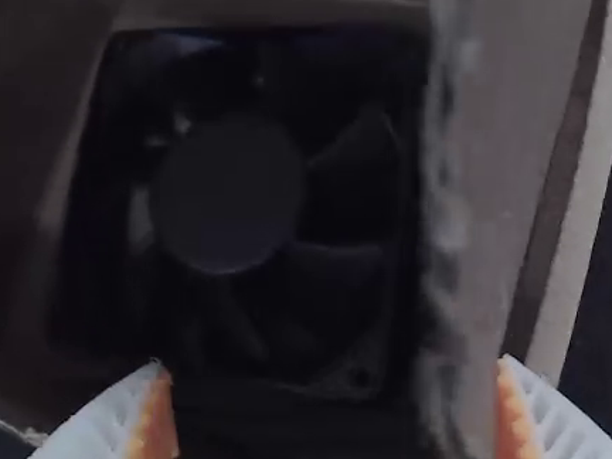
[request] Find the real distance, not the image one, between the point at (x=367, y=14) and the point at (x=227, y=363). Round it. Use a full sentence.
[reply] The actual distance between the point at (x=367, y=14) and the point at (x=227, y=363) is close to 4in.
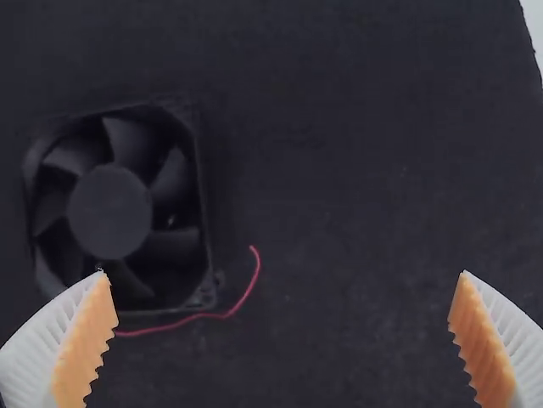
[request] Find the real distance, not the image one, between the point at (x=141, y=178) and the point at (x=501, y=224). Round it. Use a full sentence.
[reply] The actual distance between the point at (x=141, y=178) and the point at (x=501, y=224) is close to 7in.
